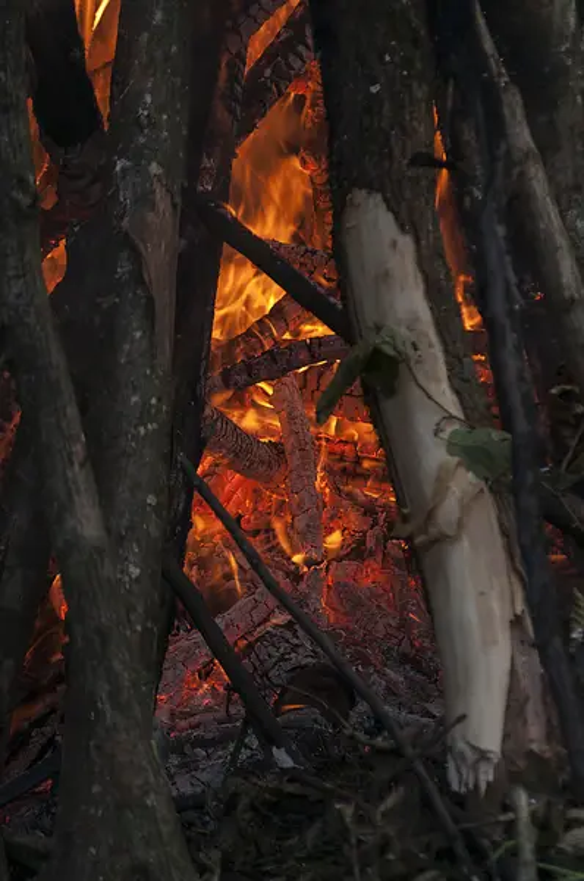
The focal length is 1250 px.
Give your best guess for how wide the peeled white log seen at (x=438, y=494) is. [meters] Reply in plain English. The estimated width of the peeled white log seen at (x=438, y=494) is 0.10m.
If you measured the green leaf seen at (x=367, y=366) with a tape, what would you get along its longest side, in meters? Reply in plain English. In real life, the green leaf seen at (x=367, y=366) is about 0.14m long.
The peeled white log seen at (x=438, y=494), length end to end, in meters? Reply in plain English. Along its longest axis, the peeled white log seen at (x=438, y=494) measures 0.80m.
